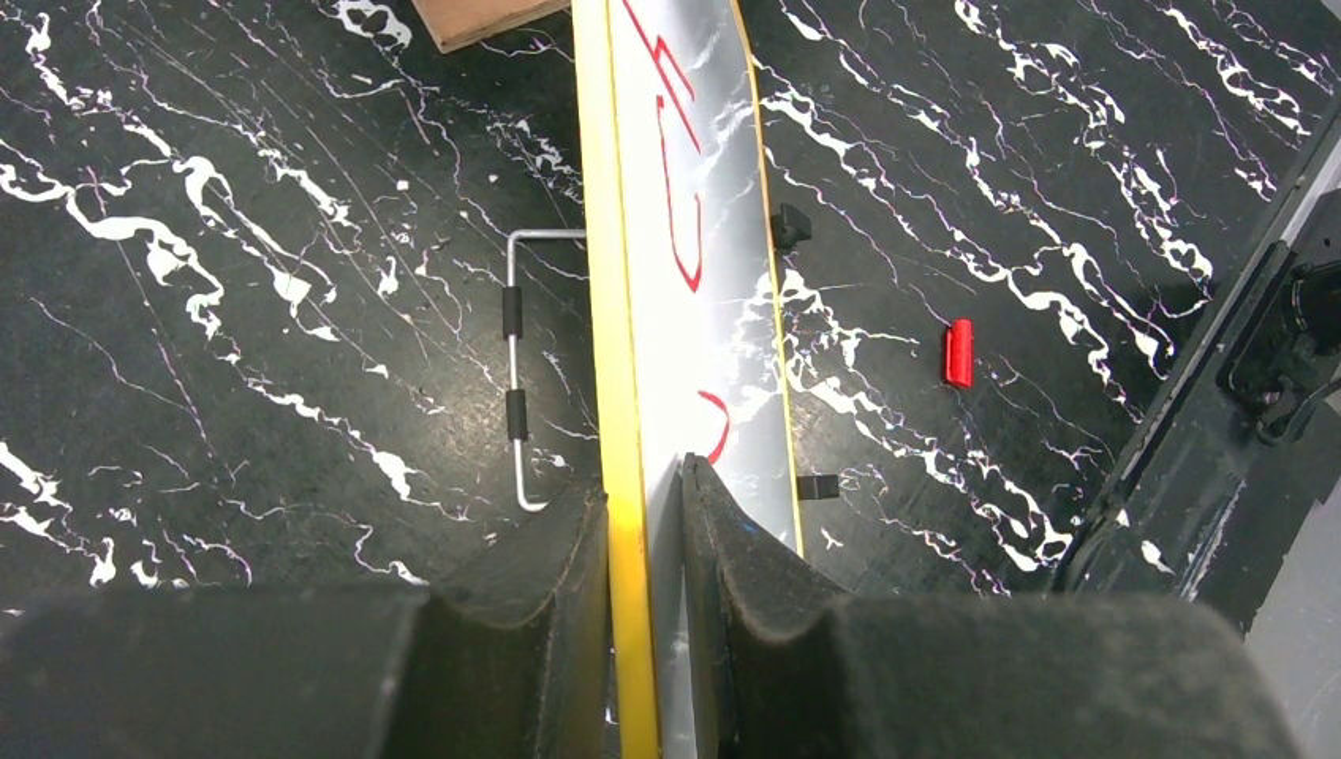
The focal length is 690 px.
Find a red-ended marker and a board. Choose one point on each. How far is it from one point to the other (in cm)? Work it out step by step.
Red-ended marker: at (962, 331), depth ≈ 42.3 cm
Board: at (691, 383), depth ≈ 16.3 cm
Offset across the image ≈ 18.4 cm
Depth offset = 42.3 − 16.3 = 26.0 cm
Straight-line distance = √(offset across the image² + depth offset²) = √(18.4² + 26.0²) = 31.9 cm
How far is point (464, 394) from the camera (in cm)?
36.3
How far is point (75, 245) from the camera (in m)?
0.334
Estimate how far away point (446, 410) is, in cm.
36.0
